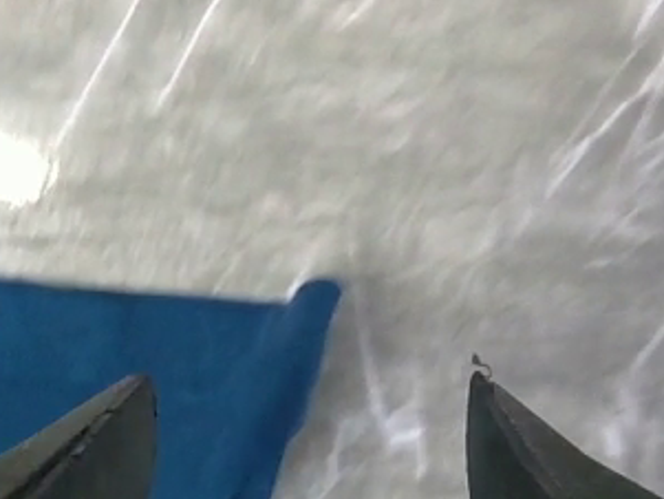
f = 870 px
How far is pixel (356, 195) located from pixel (552, 82)?
1. 6 cm
2. 10 cm
-> 1. 6 cm
Depth to pixel (581, 173), please.
1. 106 cm
2. 38 cm
3. 23 cm
4. 63 cm
-> 3. 23 cm
What depth does the camera see pixel (58, 312) at?
1. 12 cm
2. 42 cm
3. 79 cm
4. 22 cm
-> 4. 22 cm
Estimate the camera's range to pixel (552, 82).
1. 22 cm
2. 11 cm
-> 1. 22 cm
What's the z-distance of pixel (356, 195) from the camera?
1. 91 cm
2. 22 cm
3. 45 cm
-> 2. 22 cm
Estimate, in the real 3D scene, the distance from pixel (58, 312) to pixel (647, 418).
1. 16 cm
2. 24 cm
-> 1. 16 cm
Need depth of pixel (523, 27) from the camera.
1. 32 cm
2. 22 cm
-> 2. 22 cm
If I'm looking through this camera, how far away is pixel (647, 418)?
1. 197 cm
2. 23 cm
3. 96 cm
4. 47 cm
-> 2. 23 cm
